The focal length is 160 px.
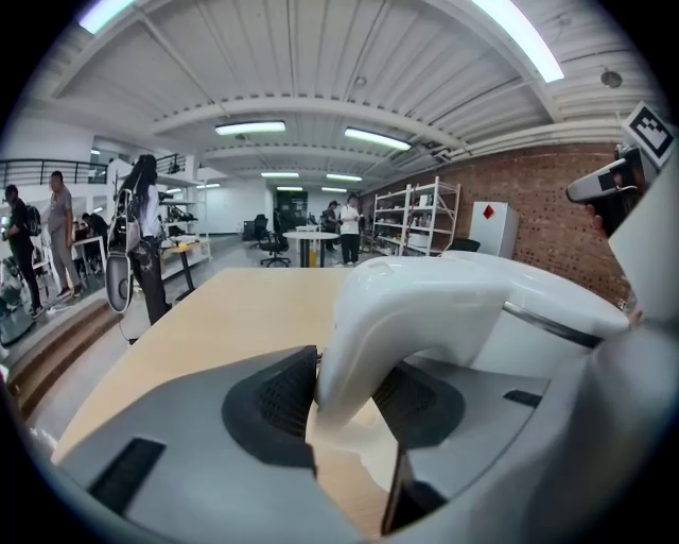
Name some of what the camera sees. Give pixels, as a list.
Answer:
- curved white handle (410, 303)

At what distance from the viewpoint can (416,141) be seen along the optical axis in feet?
8.508

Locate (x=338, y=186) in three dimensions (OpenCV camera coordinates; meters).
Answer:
(-0.122, -2.896, 5.195)

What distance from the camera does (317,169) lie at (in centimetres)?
477.9

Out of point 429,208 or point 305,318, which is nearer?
point 305,318

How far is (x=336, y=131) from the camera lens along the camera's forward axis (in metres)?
2.644

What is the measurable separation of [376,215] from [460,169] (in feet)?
10.435

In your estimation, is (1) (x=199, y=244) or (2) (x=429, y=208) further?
(2) (x=429, y=208)

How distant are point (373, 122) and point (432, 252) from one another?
8.955ft

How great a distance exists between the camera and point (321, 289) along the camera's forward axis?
0.638 m

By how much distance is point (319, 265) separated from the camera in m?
3.280

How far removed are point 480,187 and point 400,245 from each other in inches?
80.51

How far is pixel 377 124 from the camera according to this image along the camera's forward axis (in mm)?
2291

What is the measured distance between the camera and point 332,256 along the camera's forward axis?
13.943 feet

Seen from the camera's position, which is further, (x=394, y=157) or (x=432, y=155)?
(x=394, y=157)

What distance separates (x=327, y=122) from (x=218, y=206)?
5.028 m

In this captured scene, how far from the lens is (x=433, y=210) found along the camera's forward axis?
256.5 cm

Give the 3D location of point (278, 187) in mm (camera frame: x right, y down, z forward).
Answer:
(-2215, -2855, 4988)
